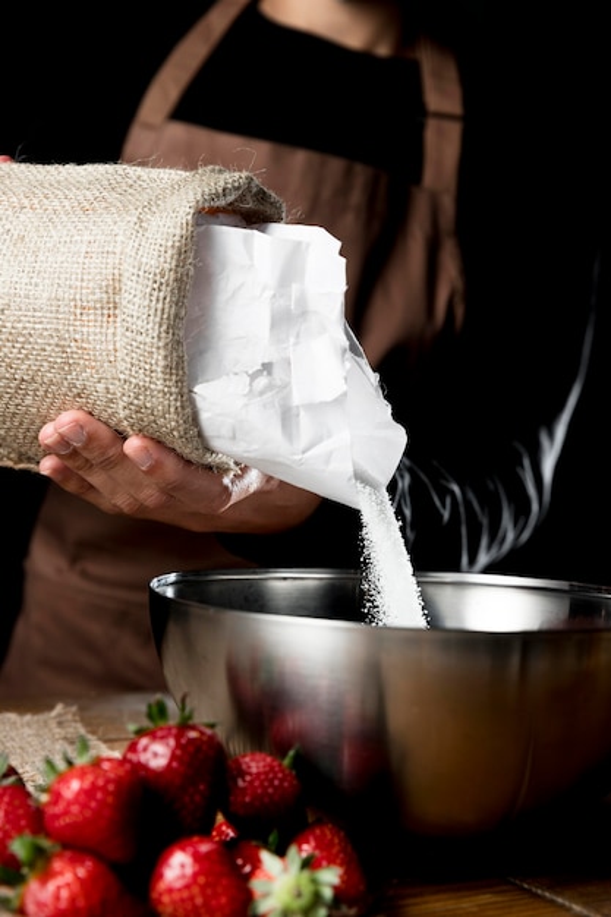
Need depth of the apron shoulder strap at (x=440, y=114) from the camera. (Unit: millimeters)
1263mm.
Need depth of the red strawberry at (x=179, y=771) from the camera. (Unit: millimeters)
673mm.
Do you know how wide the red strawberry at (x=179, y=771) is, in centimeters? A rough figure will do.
3cm.
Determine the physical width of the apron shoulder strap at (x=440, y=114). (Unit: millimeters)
26mm.
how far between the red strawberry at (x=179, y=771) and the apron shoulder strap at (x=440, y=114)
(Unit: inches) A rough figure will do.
28in.
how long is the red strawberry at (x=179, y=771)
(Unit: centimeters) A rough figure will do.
5cm.
